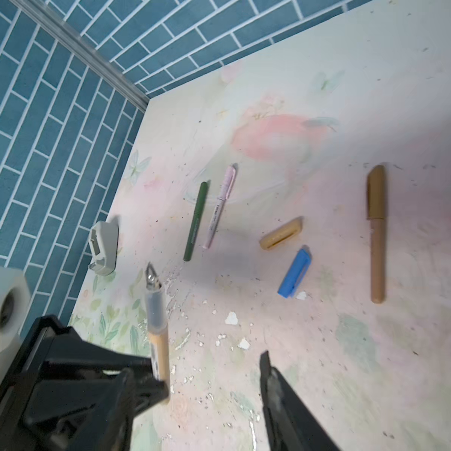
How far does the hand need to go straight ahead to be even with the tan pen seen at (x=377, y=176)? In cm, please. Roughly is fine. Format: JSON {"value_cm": 21}
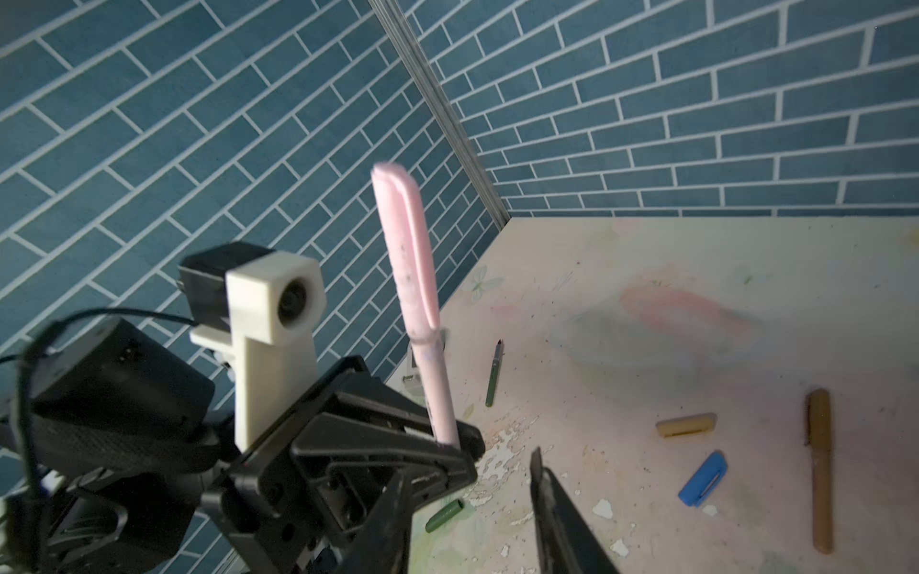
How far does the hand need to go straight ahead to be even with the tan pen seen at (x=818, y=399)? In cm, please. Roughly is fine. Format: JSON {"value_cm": 18}
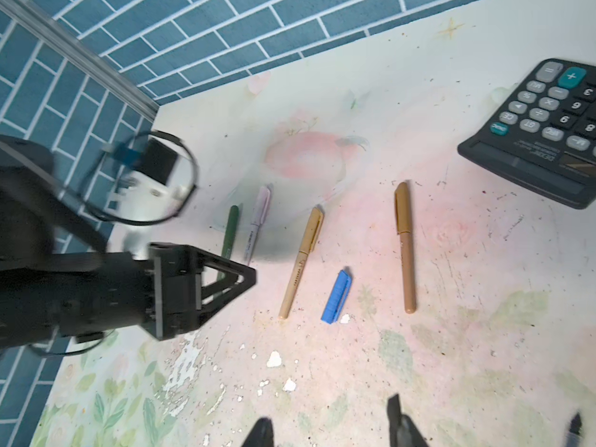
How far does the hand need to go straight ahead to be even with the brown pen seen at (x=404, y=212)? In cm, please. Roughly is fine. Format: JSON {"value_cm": 27}
